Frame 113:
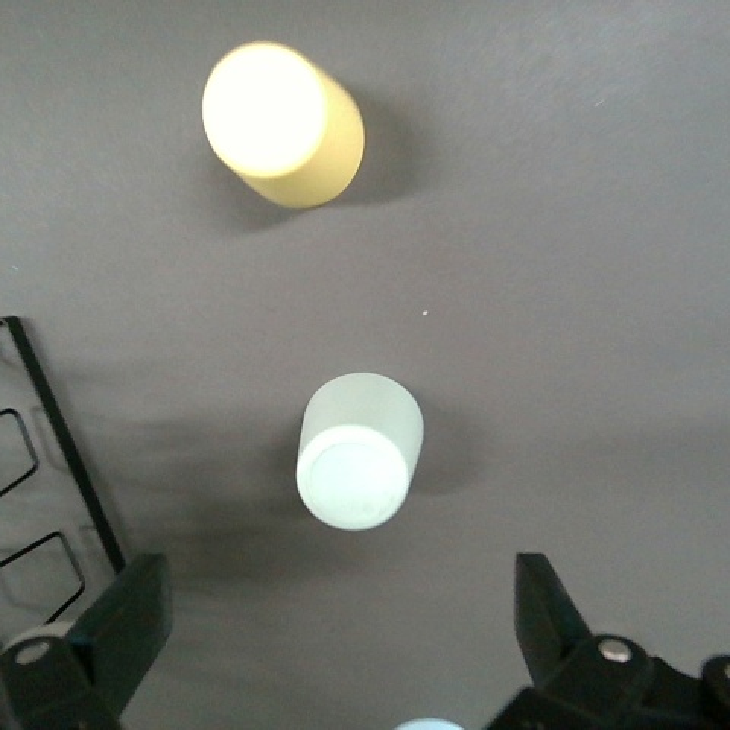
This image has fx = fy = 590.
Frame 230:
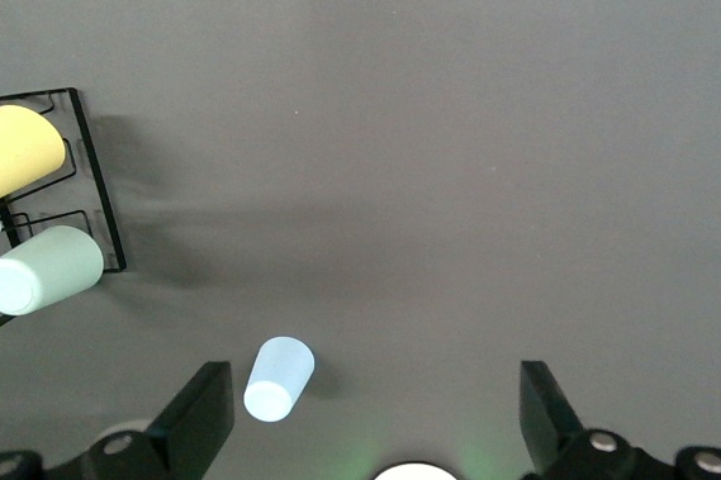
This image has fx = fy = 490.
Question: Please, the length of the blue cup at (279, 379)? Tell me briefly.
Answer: Roughly 10.3cm.

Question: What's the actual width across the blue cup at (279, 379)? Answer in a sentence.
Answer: It measures about 6.6cm.

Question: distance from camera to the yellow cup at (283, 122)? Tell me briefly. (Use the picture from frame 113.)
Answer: 26.0cm, roughly.

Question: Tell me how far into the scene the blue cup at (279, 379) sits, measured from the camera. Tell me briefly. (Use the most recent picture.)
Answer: Depth: 57.6cm.

